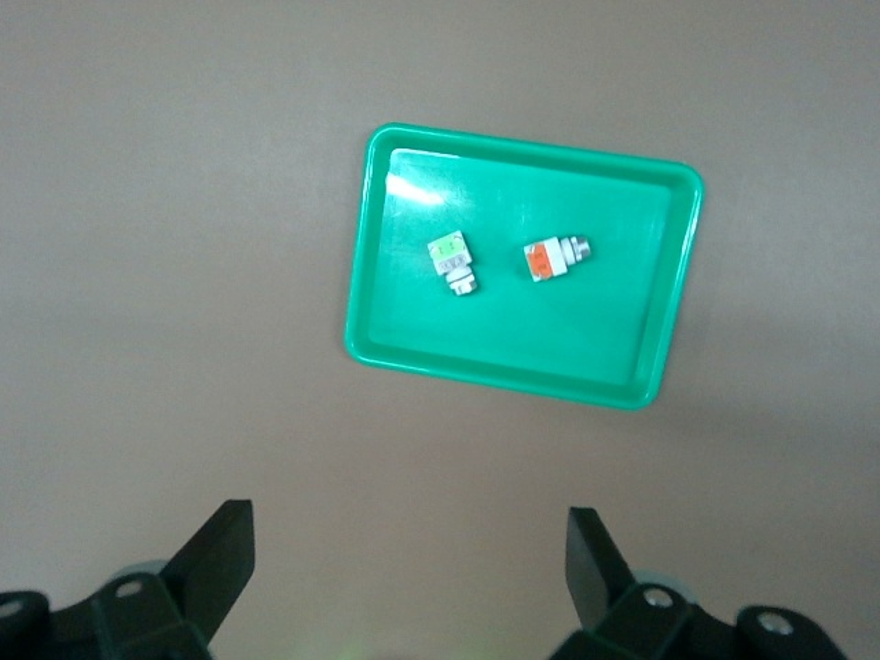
TCP correction for the green tray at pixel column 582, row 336: right 16 cm, up 3 cm
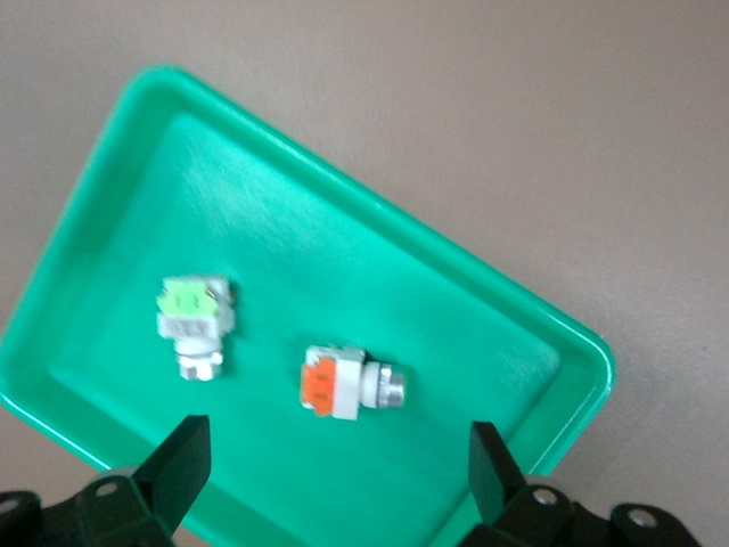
TCP correction for the green tray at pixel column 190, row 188: left 10 cm, up 11 cm
